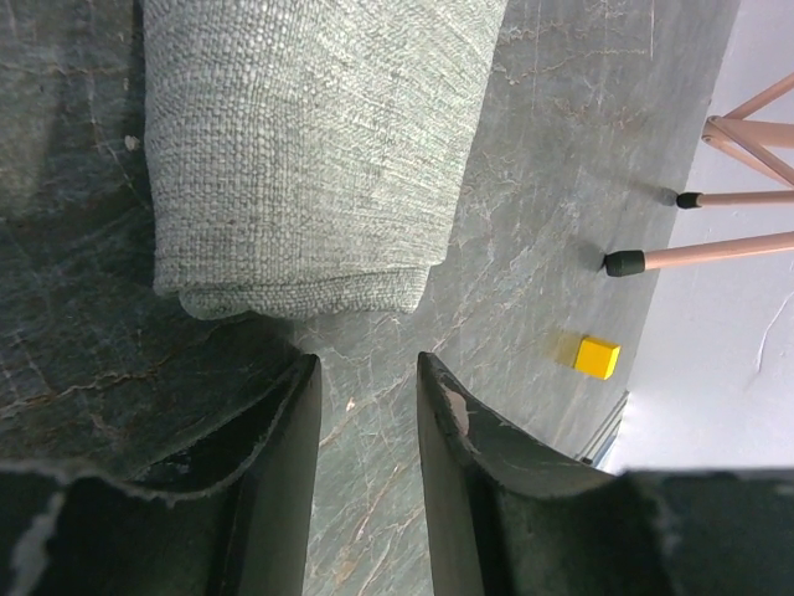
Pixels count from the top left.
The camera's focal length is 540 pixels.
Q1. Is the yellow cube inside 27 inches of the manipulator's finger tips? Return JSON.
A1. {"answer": true}

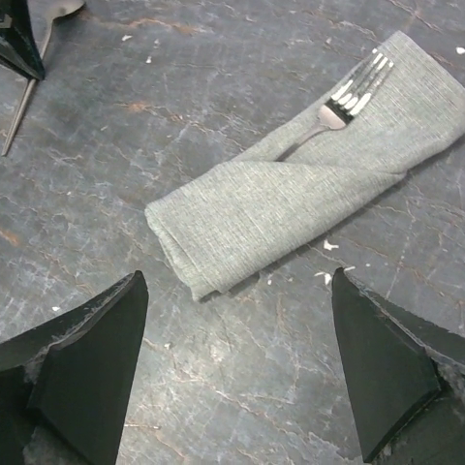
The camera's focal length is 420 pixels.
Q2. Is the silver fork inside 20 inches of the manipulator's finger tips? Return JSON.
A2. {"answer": true}

